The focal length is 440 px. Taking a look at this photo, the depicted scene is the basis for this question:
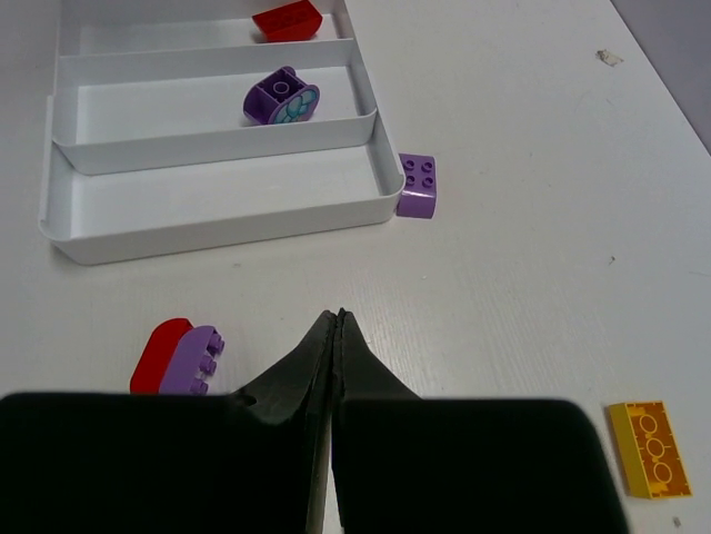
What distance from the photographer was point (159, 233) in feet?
1.037

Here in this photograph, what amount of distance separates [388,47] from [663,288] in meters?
0.360

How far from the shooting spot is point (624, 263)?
0.390 metres

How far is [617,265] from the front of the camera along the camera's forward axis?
388mm

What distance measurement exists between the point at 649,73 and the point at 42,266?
0.639 metres

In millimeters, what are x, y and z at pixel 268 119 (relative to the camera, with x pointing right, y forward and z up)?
(-75, 371, 131)

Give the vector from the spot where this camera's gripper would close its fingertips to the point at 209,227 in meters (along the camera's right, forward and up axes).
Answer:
(-0.103, 0.175, 0.051)

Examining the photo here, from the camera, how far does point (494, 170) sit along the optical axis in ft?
1.361

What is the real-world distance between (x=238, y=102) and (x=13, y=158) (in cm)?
19.6

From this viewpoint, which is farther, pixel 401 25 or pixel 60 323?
pixel 401 25

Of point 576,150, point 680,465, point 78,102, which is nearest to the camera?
point 680,465

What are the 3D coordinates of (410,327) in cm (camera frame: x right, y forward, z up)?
(4.3, 34.5, -4.3)

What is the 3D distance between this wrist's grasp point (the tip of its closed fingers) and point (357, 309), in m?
0.197

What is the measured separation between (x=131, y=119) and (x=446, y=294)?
319mm

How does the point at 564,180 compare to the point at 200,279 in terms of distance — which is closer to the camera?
the point at 200,279

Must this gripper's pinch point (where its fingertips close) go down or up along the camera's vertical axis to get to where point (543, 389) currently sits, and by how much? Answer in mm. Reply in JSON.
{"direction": "down", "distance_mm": 74}

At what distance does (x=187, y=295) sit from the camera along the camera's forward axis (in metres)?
0.335

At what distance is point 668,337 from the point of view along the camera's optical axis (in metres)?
0.365

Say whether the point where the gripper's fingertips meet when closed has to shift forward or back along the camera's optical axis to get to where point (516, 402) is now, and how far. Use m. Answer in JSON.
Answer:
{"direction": "back", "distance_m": 0.115}

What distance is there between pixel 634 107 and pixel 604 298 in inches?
9.48

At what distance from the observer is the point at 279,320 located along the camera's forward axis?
0.336 meters

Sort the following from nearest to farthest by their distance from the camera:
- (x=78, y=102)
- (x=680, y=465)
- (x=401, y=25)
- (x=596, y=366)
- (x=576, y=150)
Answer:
(x=680, y=465), (x=596, y=366), (x=78, y=102), (x=576, y=150), (x=401, y=25)

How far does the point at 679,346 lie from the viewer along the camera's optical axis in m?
0.362

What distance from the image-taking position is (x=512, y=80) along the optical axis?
46.5 centimetres

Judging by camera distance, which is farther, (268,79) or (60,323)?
(268,79)

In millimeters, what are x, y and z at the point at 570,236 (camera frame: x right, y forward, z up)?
(195, 394, 34)

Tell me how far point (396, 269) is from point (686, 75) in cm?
39.9
